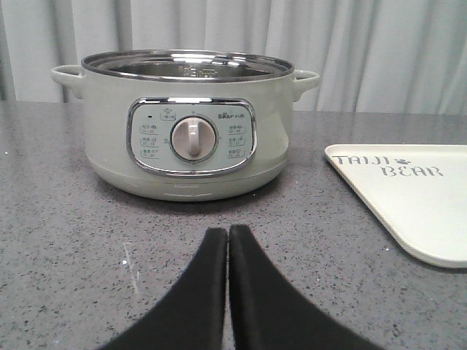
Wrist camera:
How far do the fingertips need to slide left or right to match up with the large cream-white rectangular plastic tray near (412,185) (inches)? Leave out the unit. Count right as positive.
+9.0
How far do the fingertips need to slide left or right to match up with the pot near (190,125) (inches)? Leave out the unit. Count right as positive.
-1.0
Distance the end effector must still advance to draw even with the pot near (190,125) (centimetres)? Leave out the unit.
20.3
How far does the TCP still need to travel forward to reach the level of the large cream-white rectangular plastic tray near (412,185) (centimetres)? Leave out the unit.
28.9
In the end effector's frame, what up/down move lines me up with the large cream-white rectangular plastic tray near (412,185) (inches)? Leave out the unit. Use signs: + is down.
+4.6
